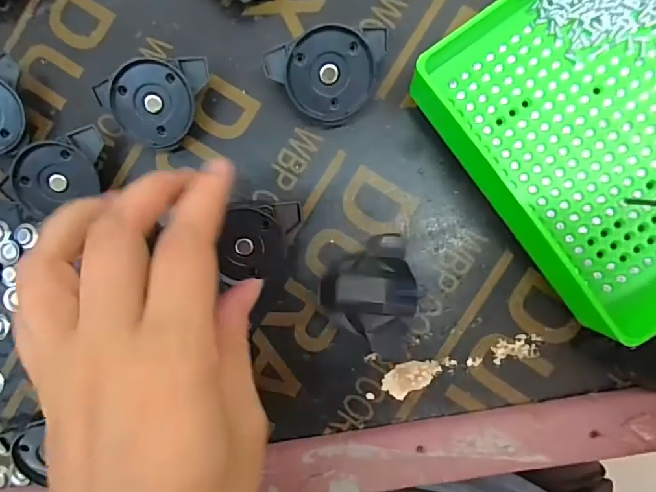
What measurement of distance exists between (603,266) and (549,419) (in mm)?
77

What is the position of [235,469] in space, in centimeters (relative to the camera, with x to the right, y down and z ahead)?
(-2.9, 7.0, 13.6)

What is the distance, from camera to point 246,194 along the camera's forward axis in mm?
234

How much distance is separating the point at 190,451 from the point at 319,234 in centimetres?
13.3

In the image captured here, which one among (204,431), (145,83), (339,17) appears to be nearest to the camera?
(204,431)

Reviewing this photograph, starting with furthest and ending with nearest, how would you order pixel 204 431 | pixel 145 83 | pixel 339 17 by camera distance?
pixel 339 17 > pixel 145 83 > pixel 204 431

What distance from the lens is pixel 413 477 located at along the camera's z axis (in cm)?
22.3

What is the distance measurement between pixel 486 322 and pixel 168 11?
0.779 feet

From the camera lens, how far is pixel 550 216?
219 mm

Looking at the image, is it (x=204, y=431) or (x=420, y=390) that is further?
(x=420, y=390)

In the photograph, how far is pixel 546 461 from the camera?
0.226 m

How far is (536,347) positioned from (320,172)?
0.140 meters

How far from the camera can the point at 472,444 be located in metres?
0.222

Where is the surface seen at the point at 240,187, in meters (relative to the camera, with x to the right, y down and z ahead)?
(-0.049, -0.032, 0.234)

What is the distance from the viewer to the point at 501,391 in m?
0.232

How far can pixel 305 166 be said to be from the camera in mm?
233

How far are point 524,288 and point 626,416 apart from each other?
0.072 meters

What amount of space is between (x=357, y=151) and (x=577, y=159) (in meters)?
0.102

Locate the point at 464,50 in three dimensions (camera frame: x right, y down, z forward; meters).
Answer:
(0.065, -0.095, 0.220)

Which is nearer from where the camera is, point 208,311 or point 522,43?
point 208,311

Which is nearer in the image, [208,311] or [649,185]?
[208,311]

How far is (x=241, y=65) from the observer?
0.230m

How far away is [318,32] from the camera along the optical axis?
20.5 cm
